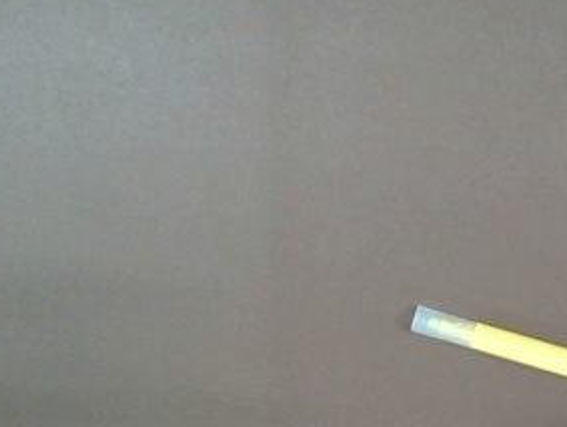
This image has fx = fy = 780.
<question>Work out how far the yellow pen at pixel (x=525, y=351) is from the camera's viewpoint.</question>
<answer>approximately 410 millimeters</answer>
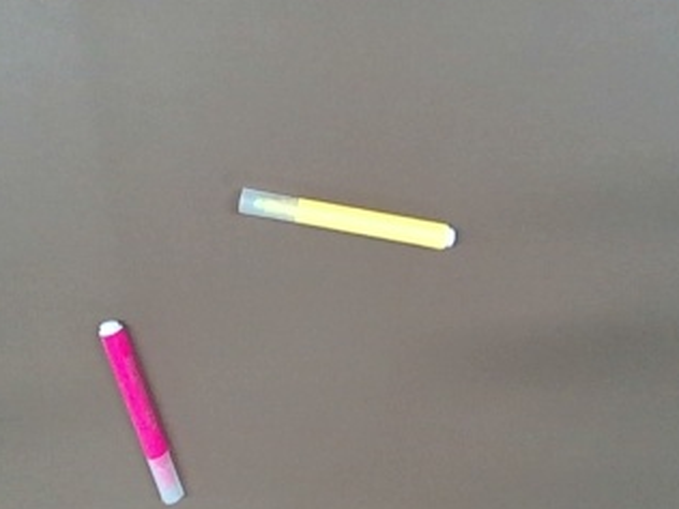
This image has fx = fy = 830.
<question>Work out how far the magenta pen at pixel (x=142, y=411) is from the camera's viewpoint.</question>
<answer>approximately 537 millimeters</answer>
